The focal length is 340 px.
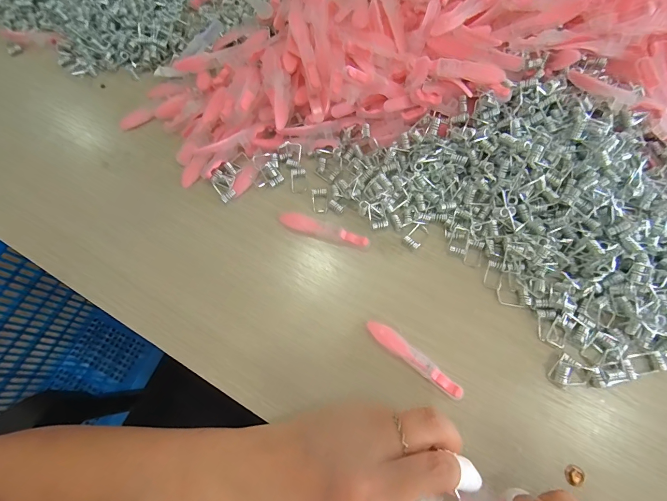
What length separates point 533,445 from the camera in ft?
0.766

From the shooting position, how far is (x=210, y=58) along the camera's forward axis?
340 millimetres

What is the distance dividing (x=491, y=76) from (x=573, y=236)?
0.145 meters

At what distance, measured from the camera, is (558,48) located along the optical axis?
0.288 meters

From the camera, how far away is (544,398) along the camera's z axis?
24.2 centimetres

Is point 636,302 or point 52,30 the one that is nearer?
point 636,302

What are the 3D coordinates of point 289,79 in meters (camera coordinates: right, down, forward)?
(-0.039, -0.154, 0.309)

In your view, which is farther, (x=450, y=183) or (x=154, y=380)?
(x=154, y=380)

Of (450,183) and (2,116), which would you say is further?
(2,116)

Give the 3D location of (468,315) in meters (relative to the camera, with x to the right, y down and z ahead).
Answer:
(0.104, 0.050, 0.265)

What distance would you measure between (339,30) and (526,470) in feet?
1.197

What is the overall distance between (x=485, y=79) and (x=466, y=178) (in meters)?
0.082

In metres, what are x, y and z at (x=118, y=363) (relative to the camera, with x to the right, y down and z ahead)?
(-0.598, 0.314, 0.958)

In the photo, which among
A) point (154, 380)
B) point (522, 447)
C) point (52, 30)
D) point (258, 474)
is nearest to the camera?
point (258, 474)

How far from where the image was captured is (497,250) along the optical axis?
0.924 feet

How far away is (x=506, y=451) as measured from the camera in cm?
23.2

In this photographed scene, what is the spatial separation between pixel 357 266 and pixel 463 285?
0.280ft

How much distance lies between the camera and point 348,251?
28.5 centimetres

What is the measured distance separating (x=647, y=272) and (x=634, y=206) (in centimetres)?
6.2

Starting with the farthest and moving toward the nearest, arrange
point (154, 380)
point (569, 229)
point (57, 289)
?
point (57, 289), point (154, 380), point (569, 229)

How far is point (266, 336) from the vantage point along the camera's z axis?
0.269 m

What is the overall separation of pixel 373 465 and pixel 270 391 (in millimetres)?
103

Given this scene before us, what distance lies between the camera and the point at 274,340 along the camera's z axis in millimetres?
268
